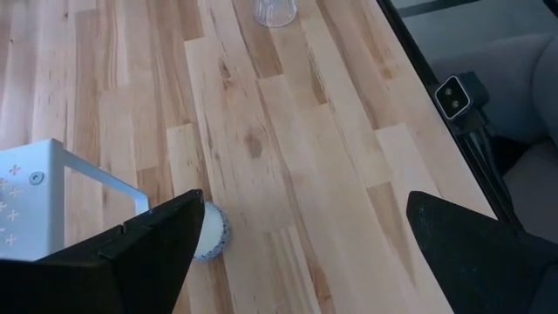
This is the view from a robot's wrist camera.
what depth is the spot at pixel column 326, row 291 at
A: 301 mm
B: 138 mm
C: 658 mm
A
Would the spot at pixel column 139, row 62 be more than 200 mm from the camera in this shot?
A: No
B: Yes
B
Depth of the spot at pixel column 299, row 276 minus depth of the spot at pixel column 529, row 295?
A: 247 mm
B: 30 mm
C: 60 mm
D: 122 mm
A
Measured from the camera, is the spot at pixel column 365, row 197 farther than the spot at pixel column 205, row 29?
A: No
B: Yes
A
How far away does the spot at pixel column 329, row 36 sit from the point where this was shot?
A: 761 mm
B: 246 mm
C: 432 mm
C
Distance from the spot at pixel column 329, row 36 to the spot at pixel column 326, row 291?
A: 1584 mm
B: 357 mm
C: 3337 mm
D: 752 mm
B
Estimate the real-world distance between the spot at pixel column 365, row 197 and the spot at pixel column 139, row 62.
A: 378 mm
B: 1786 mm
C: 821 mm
A
